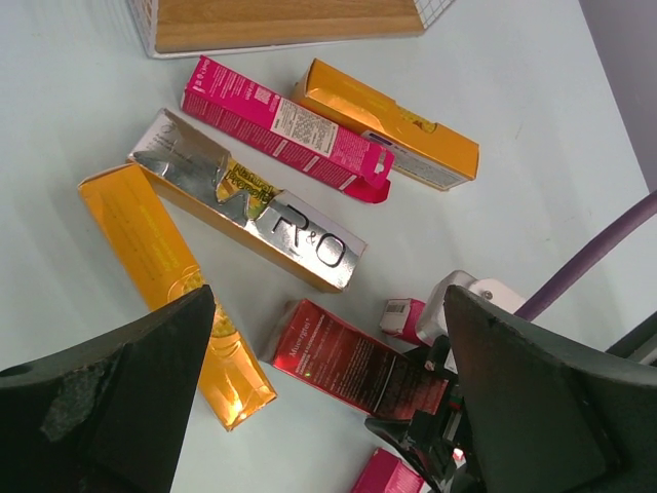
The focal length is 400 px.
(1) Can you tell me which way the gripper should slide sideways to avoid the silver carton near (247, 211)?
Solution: Right.
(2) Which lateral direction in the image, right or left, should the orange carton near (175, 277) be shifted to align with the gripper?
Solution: Right.
